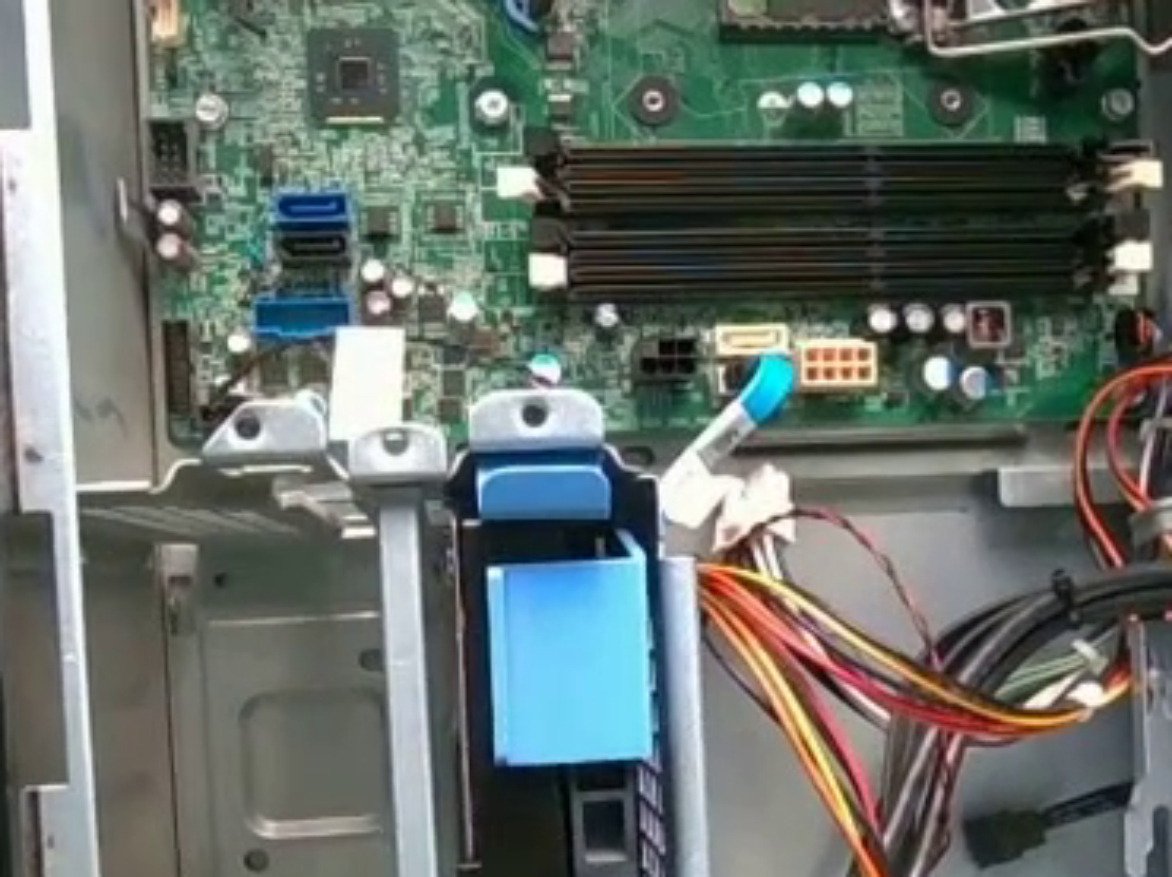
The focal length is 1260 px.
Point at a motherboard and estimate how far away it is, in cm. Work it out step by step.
Position in the image: (578, 112)
Edges: (148, 141), (1133, 132)
Apparent size = √((1133 - 148)² + (141 - 132)²) = 985 px
Physical size ≈ 23.8 cm
Depth = focal length × physical size / apparent size = 1260 × 23.8 / 985 = 30.4 cm
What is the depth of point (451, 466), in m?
0.162
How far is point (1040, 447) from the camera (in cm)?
32.3
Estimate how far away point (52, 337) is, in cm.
14.5
